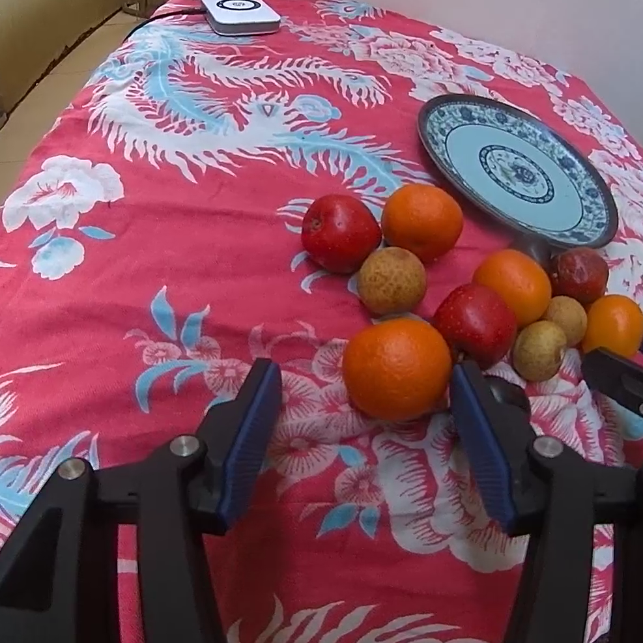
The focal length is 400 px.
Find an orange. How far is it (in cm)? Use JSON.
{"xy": [396, 363], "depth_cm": 11.0}
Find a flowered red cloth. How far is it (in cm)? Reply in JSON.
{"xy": [142, 260], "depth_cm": 14.3}
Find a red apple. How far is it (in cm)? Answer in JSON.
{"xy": [475, 319], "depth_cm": 13.2}
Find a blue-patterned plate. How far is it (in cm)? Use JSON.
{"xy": [497, 154], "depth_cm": 25.1}
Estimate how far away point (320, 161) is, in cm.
20.4
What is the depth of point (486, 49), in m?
0.418
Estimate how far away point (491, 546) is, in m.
0.106
